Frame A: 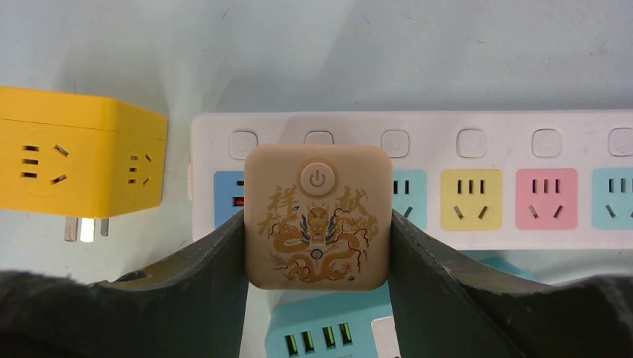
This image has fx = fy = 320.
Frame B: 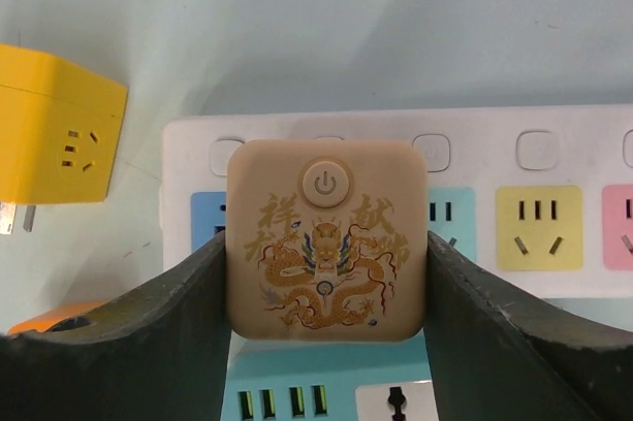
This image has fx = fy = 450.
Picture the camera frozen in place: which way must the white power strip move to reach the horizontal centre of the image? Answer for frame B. left
